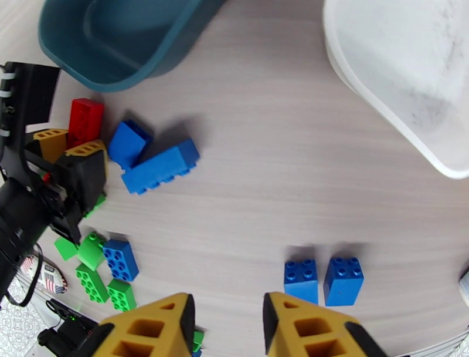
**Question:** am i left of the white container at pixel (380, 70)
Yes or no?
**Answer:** yes

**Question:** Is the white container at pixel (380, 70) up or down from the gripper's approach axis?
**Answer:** up

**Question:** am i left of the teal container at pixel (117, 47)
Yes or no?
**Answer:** no

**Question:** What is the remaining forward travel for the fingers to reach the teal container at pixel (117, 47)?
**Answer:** roughly 16.5 cm

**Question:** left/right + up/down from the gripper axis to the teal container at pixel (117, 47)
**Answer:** left: 10.9 cm and up: 11.0 cm

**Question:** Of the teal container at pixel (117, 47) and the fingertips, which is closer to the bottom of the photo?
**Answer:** the fingertips

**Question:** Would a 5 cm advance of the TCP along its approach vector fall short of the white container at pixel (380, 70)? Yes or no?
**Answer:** yes

